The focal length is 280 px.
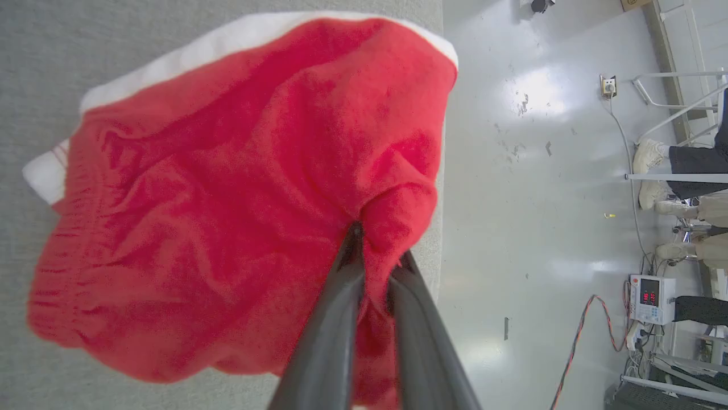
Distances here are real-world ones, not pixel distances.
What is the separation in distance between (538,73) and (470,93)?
513 millimetres

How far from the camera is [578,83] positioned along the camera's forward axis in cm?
141.9

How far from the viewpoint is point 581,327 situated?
128.2 centimetres

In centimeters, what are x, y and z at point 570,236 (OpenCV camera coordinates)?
(94.3, 14.8, 127.1)

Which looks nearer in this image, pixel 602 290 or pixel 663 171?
pixel 602 290

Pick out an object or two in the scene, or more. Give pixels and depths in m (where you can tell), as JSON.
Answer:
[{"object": "shiny floor", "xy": [540, 171], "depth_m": 1.154}, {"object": "garment", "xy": [227, 188]}]

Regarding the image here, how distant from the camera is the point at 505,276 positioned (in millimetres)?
971

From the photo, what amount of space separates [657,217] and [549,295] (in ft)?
5.937

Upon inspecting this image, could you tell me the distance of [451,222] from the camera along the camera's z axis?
0.836 meters

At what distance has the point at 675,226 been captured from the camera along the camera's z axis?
2303mm

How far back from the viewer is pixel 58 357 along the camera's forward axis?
0.373 ft

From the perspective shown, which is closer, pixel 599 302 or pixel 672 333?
pixel 599 302

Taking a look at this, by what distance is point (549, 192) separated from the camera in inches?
46.78

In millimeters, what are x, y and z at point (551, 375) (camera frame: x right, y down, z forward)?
(761, 695, 1113)

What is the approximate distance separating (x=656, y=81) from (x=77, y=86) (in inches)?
139.73

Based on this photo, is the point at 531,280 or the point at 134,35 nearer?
the point at 134,35

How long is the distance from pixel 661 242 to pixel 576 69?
1.742m

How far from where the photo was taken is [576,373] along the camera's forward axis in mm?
1235
